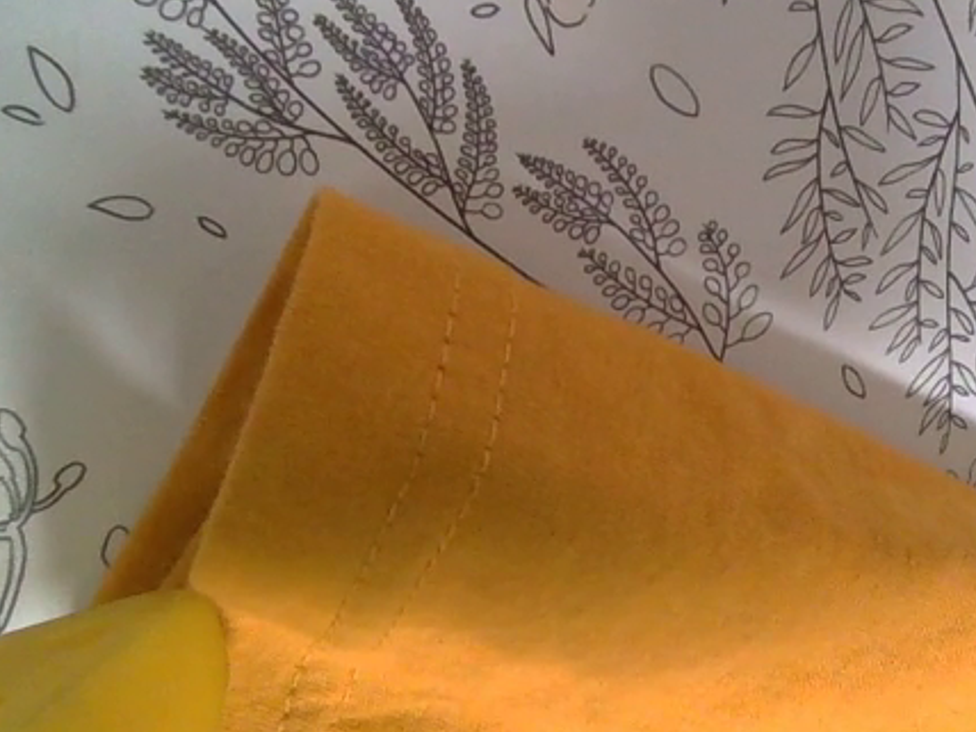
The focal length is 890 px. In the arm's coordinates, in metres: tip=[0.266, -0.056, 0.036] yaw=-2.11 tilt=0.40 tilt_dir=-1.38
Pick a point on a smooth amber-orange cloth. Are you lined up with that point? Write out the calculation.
Smooth amber-orange cloth: at (555, 584)
Where the gripper would land: (630, 619)
Offset right in the picture ≈ -0.008 m
Offset up in the picture ≈ 0.006 m
Picture right, in the arm's axes = (cos(yaw), sin(yaw)) = (cos(-2.11), sin(-2.11)) = (-0.513, -0.858)
Picture up, in the arm's axes = (-sin(yaw), cos(yaw)) = (0.858, -0.513)
Move = offset right × picture right + offset up × picture up = -0.008 × (-0.513, -0.858) + 0.006 × (0.858, -0.513) = (0.009, 0.004) m
Target = tip + move = (0.266, -0.056) + (0.009, 0.004) = (0.275, -0.052) m
Distance to move = √(0.009² + 0.004²) = 0.010 m
Lined up (within 0.02 m)? 0.010 < 0.02, so yes
